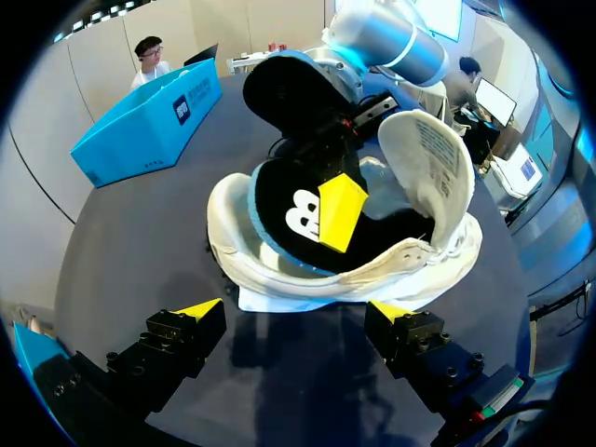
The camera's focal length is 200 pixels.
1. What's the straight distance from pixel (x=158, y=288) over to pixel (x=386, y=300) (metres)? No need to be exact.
0.25 m
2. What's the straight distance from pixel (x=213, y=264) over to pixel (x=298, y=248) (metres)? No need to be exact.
0.15 m
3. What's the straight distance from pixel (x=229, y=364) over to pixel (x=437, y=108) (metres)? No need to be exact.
2.00 m
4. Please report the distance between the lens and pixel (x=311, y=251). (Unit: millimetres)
102 mm
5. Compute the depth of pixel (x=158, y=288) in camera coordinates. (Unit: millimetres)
190 mm
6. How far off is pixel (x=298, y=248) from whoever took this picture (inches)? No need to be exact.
4 in
